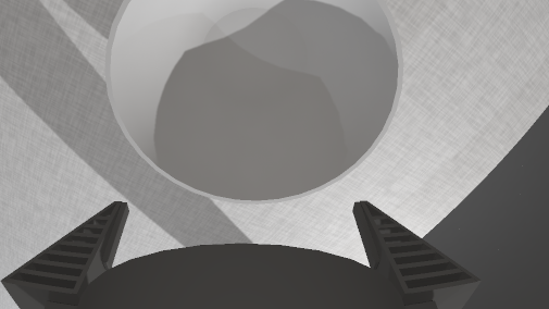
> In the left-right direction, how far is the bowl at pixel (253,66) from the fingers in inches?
right 0.3 inches
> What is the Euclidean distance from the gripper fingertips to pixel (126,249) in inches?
~9.6 inches
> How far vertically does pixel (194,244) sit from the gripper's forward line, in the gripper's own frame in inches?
down 6.4 inches
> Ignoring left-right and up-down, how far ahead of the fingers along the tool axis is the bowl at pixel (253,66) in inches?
~4.6 inches
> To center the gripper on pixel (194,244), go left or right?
left
